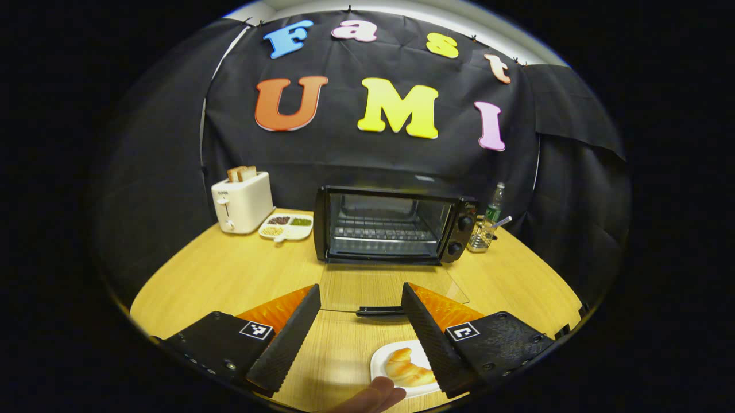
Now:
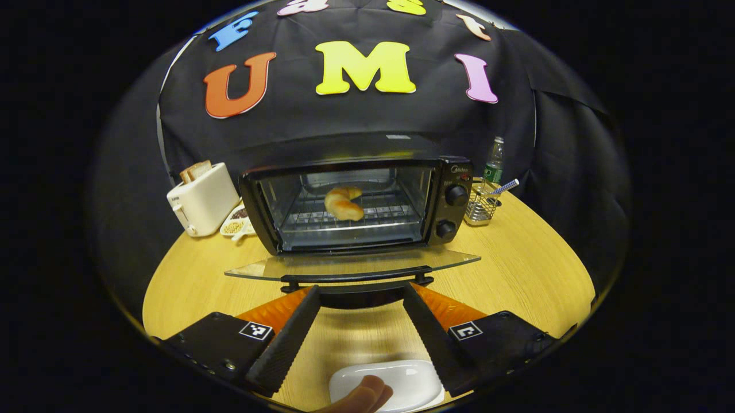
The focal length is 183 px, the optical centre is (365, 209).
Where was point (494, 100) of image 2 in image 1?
[501, 147]
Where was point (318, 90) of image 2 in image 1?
[359, 125]
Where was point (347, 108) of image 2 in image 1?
[380, 145]
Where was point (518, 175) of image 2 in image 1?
[515, 216]
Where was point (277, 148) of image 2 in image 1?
[315, 169]
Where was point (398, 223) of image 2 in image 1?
[419, 243]
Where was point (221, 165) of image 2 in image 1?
[266, 174]
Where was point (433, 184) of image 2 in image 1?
[451, 214]
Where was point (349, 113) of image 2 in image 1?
[381, 150]
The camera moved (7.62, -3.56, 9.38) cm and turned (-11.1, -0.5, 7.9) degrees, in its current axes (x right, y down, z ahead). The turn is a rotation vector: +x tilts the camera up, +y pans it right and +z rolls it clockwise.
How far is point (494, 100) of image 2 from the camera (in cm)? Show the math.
In image 1: (501, 147)
Lens distortion: too large to triangulate
Depth by eye ≈ 45.6 cm
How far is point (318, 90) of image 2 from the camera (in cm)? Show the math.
In image 1: (359, 125)
Lens distortion: too large to triangulate
Depth by eye ≈ 44.9 cm
